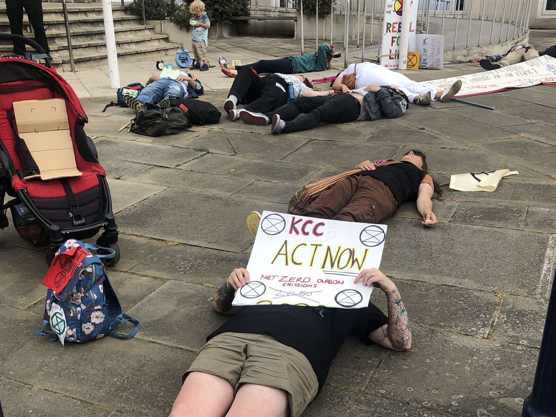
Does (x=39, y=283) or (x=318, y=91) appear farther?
(x=318, y=91)

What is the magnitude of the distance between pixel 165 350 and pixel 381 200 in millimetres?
1944

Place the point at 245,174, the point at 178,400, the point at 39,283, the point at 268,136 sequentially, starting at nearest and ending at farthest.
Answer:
the point at 178,400, the point at 39,283, the point at 245,174, the point at 268,136

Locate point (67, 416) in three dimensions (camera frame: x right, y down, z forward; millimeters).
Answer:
(-874, 864, 2329)

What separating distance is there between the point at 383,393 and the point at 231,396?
2.23ft

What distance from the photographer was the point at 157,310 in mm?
3102

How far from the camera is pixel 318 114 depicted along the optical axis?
6.59 m

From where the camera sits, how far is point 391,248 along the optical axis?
377 centimetres

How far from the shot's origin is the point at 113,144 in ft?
20.4

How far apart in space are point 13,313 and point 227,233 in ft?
4.95

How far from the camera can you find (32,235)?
12.5 ft

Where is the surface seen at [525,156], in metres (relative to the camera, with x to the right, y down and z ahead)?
(2.40, -0.50, 5.43)

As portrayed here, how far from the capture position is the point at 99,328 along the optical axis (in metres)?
2.83

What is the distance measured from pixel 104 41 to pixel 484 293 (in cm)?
1033

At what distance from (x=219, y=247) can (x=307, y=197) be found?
2.45 feet

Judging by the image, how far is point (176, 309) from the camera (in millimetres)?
3105

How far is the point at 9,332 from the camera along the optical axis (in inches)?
116

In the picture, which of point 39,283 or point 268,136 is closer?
point 39,283

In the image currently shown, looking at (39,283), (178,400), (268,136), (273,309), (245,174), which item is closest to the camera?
(178,400)

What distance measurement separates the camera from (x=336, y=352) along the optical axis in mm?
2511

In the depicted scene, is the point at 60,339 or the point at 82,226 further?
the point at 82,226

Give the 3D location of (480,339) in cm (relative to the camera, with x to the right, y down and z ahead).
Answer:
(99, 64, 274)

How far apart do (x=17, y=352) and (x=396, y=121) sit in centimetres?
529
